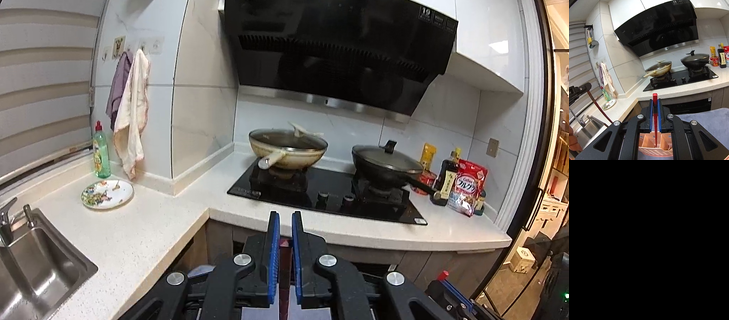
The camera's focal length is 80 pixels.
How far from the camera would you say the point at 646,126 is? Round it. Answer: 0.06 m.
which is deeper the point at 695,94 or the point at 607,31 Answer: The point at 607,31.
how far apart the point at 607,31 and the point at 648,91
Round it. Answer: 0.85 m.
